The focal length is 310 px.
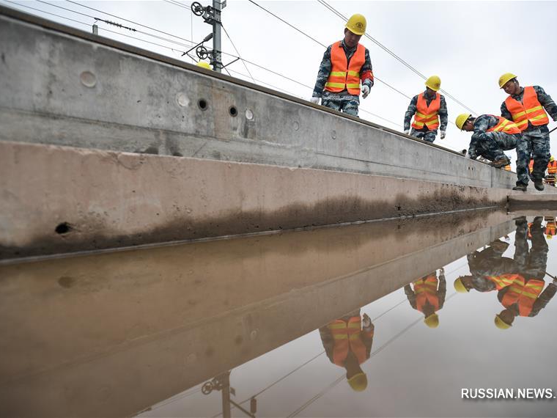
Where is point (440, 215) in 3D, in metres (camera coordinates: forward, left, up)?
(5.29, -2.68, -0.11)

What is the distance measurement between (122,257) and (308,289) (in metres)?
1.11

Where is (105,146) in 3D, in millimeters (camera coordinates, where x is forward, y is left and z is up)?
(1918, 1086, 392)

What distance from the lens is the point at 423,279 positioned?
1.68 meters

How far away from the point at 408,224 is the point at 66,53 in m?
3.72

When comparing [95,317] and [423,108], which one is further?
[423,108]

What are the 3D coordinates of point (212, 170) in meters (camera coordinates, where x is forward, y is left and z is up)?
(2.37, 0.51, 0.29)

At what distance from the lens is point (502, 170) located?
28.3ft

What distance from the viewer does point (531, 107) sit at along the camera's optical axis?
261 inches

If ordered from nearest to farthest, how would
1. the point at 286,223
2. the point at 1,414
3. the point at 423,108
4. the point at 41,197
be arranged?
the point at 1,414
the point at 41,197
the point at 286,223
the point at 423,108

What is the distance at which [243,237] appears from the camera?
2.58 m

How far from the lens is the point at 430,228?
3622 mm

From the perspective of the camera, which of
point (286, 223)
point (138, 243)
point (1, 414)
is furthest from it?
point (286, 223)

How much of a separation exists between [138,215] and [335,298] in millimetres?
1373

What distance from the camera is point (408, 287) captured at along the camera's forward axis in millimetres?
1553

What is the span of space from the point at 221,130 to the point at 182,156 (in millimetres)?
437

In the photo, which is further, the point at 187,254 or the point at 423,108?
the point at 423,108

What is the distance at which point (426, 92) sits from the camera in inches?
252

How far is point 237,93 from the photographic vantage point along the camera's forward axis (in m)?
2.65

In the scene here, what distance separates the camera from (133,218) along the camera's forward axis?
1.99 metres

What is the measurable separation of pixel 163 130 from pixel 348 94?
9.97ft

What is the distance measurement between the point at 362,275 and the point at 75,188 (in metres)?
1.69

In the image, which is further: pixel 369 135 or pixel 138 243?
pixel 369 135
